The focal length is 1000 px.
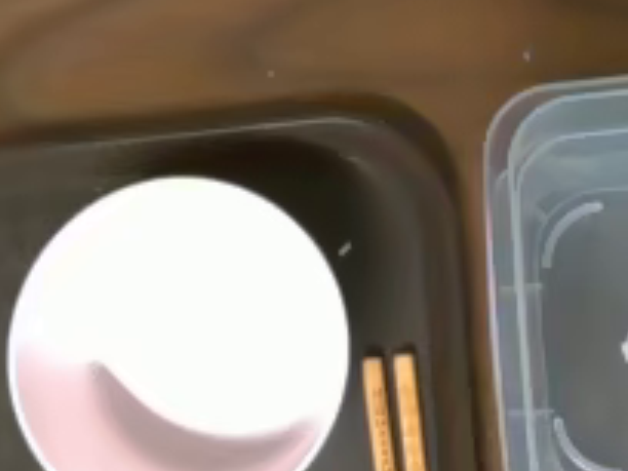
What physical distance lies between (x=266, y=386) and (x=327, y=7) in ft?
0.50

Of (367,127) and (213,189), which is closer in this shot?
(213,189)

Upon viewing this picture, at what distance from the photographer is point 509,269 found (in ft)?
1.19

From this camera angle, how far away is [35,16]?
16.98 inches

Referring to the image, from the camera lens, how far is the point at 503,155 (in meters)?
0.37

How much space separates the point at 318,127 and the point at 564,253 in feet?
0.35

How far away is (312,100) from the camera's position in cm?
39.9

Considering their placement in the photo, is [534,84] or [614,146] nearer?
[614,146]

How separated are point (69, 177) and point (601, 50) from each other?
216 millimetres

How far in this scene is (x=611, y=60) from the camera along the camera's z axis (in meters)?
0.38

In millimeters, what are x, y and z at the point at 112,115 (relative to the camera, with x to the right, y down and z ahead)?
(-81, -48, 415)

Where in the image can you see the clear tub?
[549,367]

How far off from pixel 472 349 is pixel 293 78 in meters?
0.13

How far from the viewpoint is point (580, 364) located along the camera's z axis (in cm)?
35.6

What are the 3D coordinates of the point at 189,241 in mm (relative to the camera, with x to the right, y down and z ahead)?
(-45, 3, 369)

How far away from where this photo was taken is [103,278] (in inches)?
14.42

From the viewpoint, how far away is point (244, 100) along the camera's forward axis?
405mm
